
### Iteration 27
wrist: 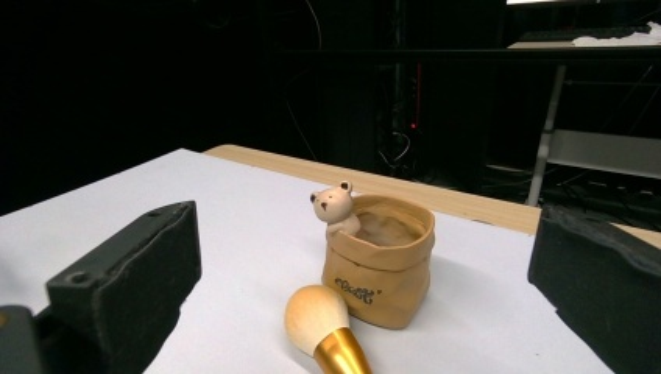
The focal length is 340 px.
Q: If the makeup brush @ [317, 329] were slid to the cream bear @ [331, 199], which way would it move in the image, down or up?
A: up
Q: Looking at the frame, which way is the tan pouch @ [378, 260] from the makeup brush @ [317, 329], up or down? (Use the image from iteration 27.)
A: up
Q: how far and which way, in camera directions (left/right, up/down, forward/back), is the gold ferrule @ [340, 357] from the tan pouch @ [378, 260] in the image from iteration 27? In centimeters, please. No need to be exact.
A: left 2; down 6; back 1

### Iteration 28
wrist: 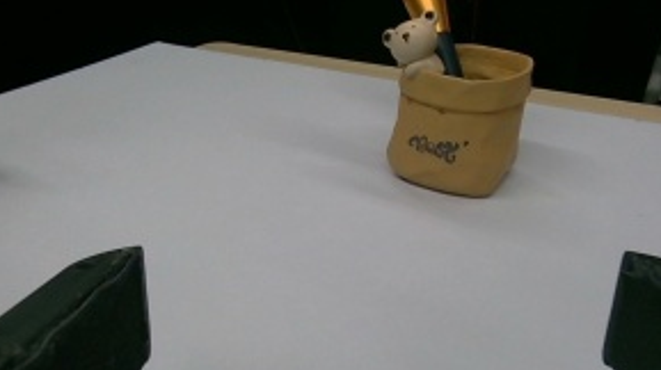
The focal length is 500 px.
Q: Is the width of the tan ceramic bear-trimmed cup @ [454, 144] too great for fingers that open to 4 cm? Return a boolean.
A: true
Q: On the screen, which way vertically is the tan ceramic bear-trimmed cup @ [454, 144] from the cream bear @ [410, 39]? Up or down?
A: down
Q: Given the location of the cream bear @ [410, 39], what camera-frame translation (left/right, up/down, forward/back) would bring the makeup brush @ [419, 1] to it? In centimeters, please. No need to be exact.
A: left 1; down 3; back 3
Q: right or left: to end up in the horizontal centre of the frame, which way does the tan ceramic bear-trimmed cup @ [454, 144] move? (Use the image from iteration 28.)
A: left
